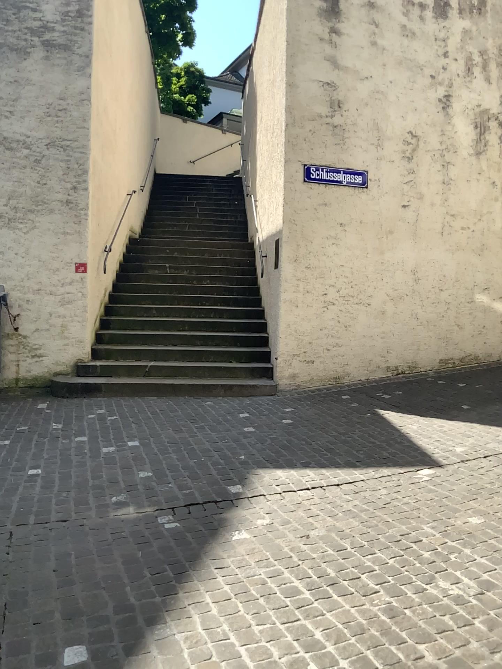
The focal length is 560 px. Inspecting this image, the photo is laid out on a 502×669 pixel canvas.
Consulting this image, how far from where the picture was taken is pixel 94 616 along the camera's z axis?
92.4 inches

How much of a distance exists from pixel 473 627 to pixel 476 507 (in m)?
1.29

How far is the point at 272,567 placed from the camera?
9.08 feet

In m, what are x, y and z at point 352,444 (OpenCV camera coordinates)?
(0.87, 0.97, 4.82)

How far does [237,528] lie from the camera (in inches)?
128

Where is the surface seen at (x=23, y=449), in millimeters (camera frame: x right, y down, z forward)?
(-1913, 980, 4664)

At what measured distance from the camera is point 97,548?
3.00m

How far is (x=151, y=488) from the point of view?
154 inches

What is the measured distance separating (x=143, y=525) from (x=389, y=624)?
1.58 m

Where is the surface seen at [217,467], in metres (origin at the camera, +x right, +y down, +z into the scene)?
(-0.27, 1.05, 4.34)

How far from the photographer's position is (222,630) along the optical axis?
88.2 inches

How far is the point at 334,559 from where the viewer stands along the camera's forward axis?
2834 millimetres

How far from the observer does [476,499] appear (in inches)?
142

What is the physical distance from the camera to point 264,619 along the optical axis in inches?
91.1
